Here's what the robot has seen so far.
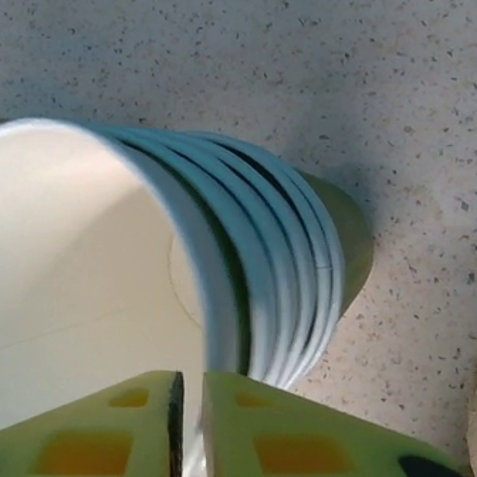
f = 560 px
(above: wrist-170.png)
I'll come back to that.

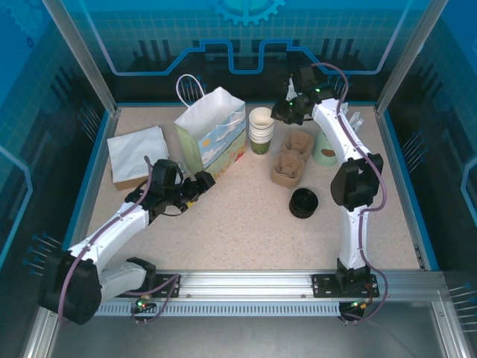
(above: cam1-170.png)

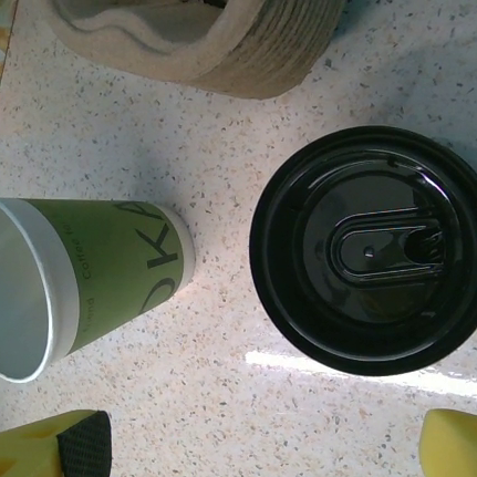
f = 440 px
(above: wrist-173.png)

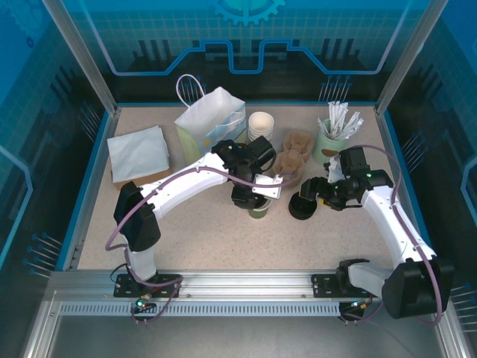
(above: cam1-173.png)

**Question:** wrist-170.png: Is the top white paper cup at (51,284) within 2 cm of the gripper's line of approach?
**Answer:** no

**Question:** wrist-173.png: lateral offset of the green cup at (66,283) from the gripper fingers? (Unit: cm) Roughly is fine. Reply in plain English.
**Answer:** Roughly 8 cm to the left for the green cup at (66,283).

